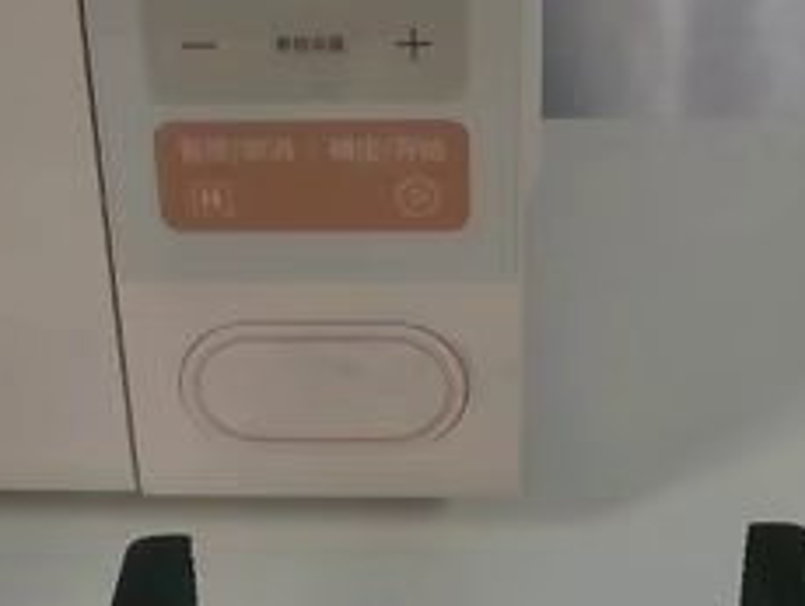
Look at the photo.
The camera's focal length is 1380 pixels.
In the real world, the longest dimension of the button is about 0.058 m.
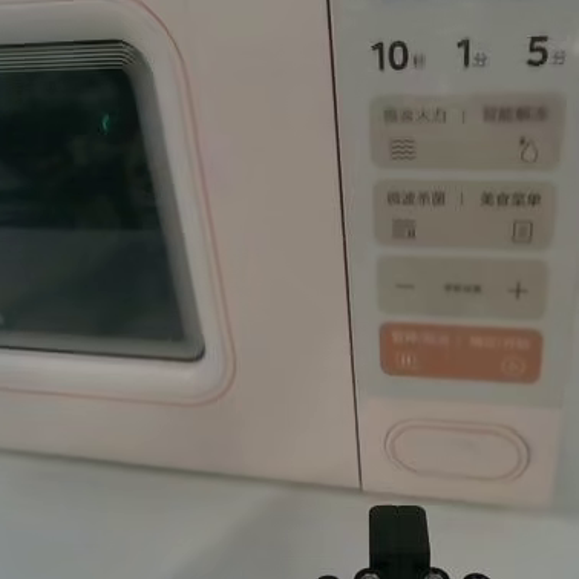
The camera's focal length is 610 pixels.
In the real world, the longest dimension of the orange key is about 0.058 m.
